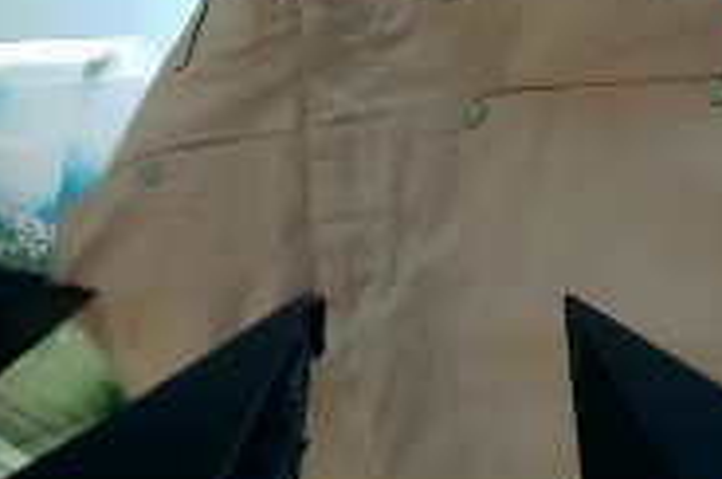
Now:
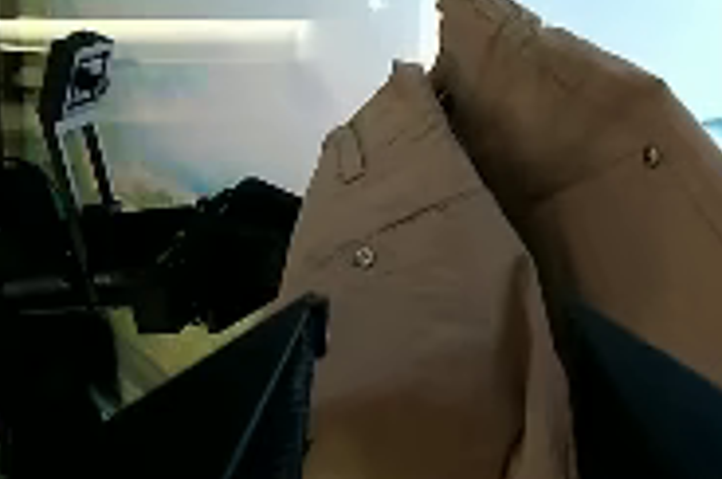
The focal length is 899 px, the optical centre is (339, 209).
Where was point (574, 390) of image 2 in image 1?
on the gripper
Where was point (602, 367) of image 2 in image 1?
on the gripper
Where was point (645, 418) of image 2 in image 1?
on the gripper
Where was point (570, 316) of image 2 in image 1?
on the gripper
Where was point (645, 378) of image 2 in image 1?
on the gripper
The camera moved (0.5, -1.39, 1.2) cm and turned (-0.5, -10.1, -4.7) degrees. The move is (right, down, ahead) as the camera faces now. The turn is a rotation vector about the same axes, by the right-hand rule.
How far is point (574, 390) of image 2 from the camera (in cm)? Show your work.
Same point in image 1: it moves with the camera, so can't triangulate
Depth ≈ 15.4 cm
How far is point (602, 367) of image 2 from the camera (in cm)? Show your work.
Same point in image 1: it moves with the camera, so can't triangulate
Depth ≈ 13.6 cm
